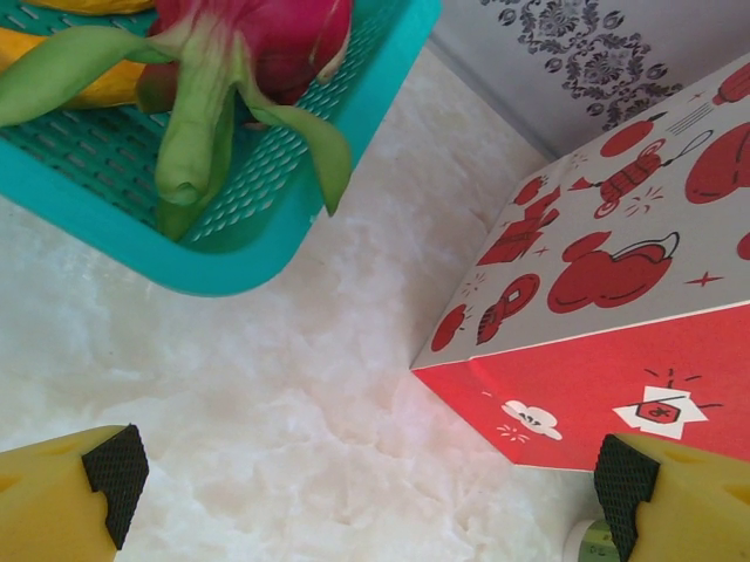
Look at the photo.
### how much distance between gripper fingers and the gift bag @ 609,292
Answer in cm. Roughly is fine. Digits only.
15

